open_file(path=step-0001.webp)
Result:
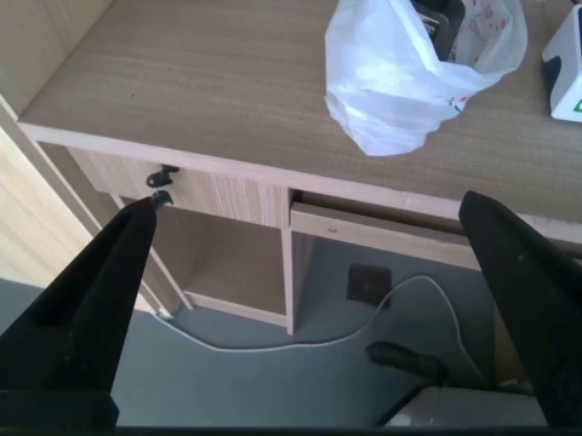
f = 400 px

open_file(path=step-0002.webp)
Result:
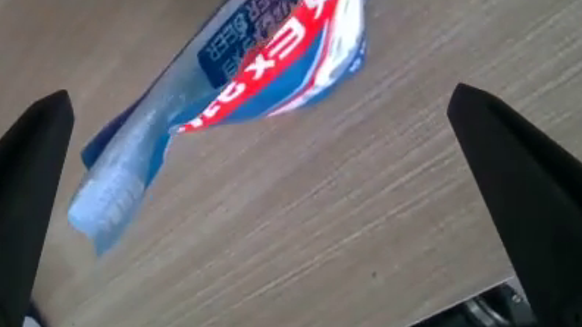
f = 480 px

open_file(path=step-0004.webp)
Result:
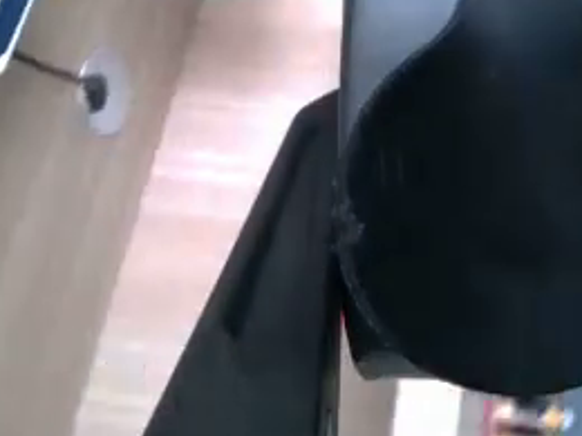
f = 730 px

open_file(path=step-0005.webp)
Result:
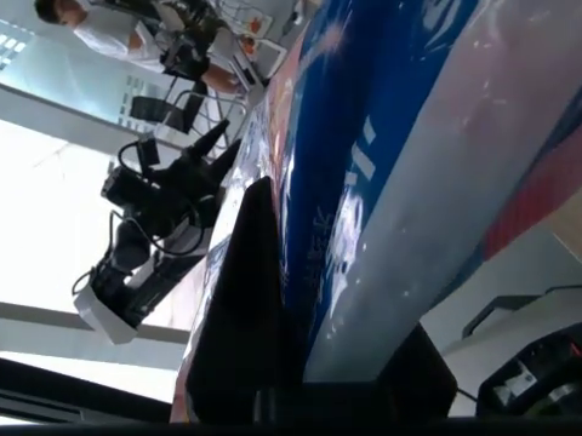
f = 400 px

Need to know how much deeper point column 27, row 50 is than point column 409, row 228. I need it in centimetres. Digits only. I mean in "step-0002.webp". 6.3
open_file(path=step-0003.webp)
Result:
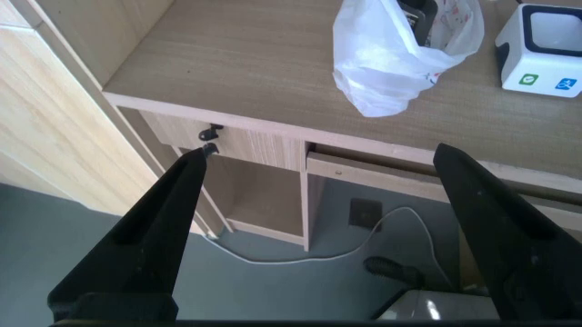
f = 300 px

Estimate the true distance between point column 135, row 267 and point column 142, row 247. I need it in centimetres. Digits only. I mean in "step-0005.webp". 3.9
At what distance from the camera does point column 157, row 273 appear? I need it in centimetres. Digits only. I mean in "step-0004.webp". 54.3
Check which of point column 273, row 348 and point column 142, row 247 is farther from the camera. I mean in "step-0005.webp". point column 142, row 247
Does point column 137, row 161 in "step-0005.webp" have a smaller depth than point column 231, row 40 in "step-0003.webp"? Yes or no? No.
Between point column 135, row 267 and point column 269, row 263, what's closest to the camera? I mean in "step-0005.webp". point column 269, row 263
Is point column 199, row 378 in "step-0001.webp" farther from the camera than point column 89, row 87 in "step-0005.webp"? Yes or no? No.
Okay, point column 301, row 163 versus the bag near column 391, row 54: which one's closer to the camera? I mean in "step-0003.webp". bag near column 391, row 54
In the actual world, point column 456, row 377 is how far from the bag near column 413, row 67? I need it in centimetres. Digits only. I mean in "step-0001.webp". 86.2
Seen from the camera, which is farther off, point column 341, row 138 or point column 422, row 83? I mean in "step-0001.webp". point column 341, row 138
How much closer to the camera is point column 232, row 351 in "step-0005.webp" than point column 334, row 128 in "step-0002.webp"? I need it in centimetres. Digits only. 23.2
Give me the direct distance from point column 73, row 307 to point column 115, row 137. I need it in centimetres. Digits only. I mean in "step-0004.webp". 11.7
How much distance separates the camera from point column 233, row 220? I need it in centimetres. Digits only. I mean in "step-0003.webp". 95.8
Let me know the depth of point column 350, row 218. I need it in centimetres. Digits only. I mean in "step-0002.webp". 31.1
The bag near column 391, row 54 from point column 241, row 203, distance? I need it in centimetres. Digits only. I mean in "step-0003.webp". 75.6
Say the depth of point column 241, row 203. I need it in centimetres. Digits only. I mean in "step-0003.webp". 98.2
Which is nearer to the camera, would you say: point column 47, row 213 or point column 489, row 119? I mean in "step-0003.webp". point column 489, row 119
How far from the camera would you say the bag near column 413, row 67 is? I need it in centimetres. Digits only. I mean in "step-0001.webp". 32.1
